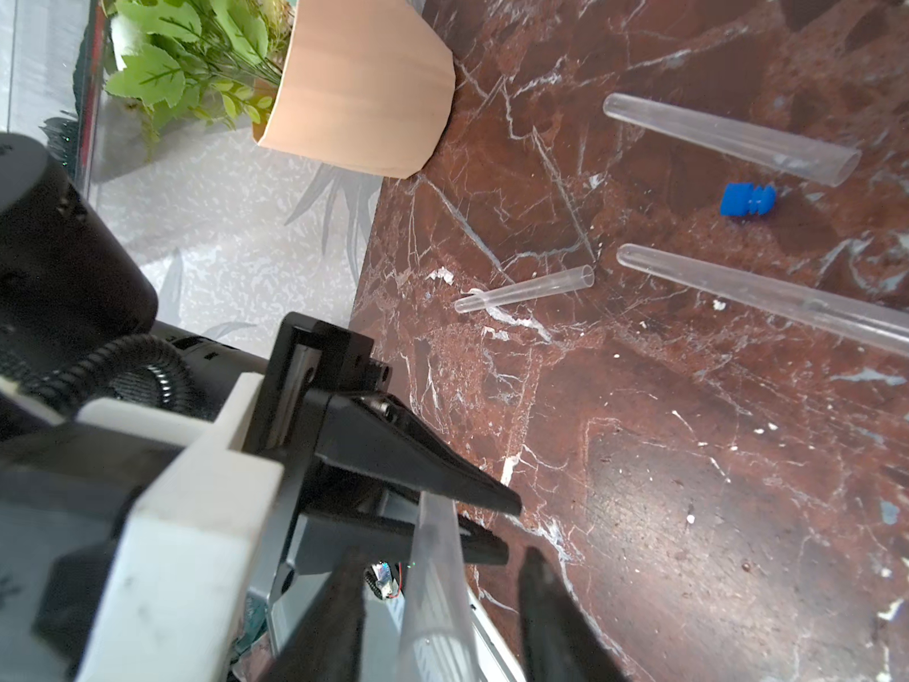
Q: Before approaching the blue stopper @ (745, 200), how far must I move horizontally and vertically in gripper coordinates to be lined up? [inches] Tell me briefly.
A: You'd move 6.2 inches right and 2.4 inches up.
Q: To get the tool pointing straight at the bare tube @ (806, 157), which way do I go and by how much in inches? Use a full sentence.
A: The in-plane displacement between the gripper axis and the bare tube @ (806, 157) amounts to 7.1 inches right and 3.1 inches up.
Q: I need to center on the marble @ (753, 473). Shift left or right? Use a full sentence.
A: Horizontally, the marble @ (753, 473) is offset from the gripper to the right.
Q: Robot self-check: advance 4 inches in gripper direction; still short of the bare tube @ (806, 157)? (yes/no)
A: yes
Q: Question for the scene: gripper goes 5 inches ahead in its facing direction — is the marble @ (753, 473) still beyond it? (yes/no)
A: no
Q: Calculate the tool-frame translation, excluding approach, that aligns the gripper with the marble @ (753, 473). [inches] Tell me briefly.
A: Move the gripper 6.4 inches right and 2.3 inches down.
